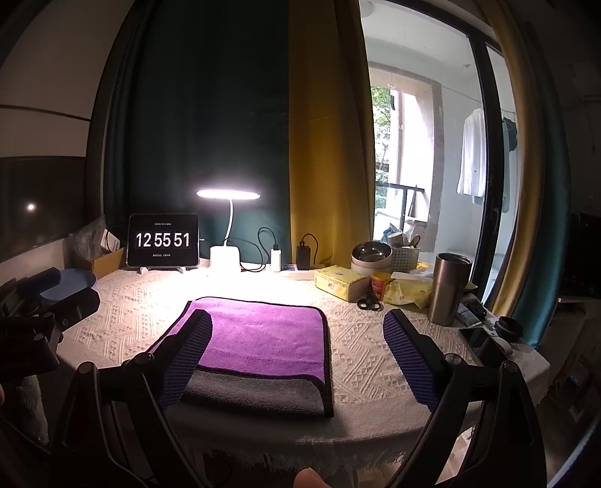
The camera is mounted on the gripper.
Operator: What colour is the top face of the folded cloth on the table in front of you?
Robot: Purple, with a dark edge
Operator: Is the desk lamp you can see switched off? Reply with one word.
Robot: No
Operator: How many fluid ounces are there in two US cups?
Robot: Two US cups equal 16 US fluid ounces.
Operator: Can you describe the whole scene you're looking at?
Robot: A table with a pale patterned tablecloth holds a folded cloth, a lit lamp, a screen showing the time, and a cluster of items including a metal tumbler and a tissue box. Behind it hang dark green and yellow curtains, and a glass door opens onto a bright area where clothes are hanging. Two gripper jaws reach in from the bottom of the view.
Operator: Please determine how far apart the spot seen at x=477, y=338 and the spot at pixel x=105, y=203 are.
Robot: ~1.146 metres
